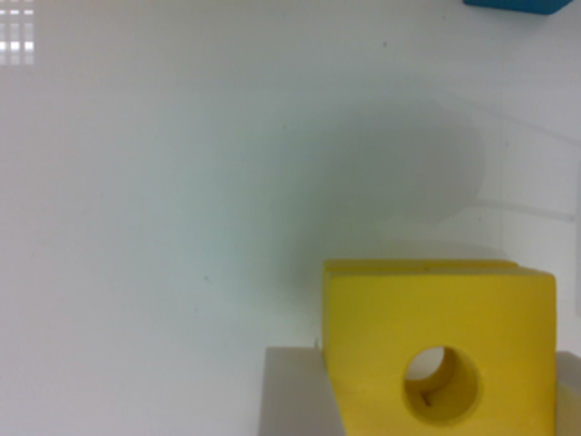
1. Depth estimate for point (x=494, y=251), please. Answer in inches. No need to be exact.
7 in
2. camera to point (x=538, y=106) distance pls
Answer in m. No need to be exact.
0.18 m
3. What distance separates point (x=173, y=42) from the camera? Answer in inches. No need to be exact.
7 in
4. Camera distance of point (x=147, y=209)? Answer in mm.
176 mm
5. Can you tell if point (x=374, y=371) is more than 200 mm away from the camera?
No
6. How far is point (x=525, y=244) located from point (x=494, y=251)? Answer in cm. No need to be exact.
1 cm
